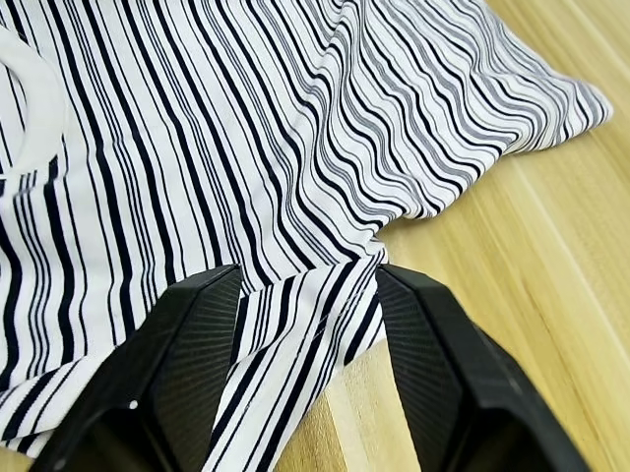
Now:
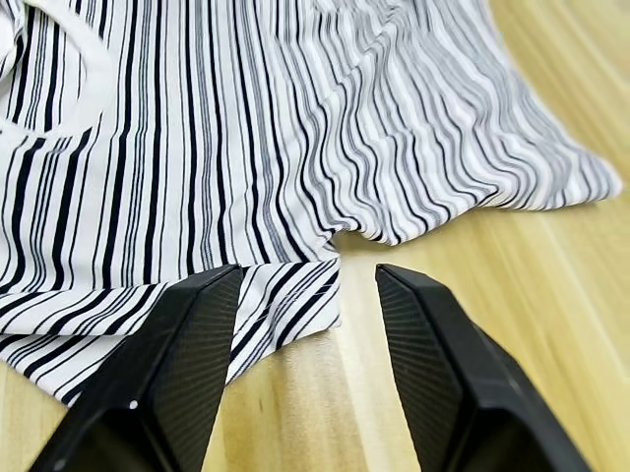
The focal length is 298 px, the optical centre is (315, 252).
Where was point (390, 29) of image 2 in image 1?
out of view
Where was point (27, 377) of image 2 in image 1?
out of view
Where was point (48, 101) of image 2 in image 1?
out of view
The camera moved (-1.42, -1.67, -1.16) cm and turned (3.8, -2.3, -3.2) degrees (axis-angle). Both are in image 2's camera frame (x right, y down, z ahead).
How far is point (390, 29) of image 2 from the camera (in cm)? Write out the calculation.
Match in image 1: out of view, so can't triangulate
Estimated depth: about 25.1 cm
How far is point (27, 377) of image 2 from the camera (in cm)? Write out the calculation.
Match in image 1: out of view, so can't triangulate
Estimated depth: about 11.5 cm
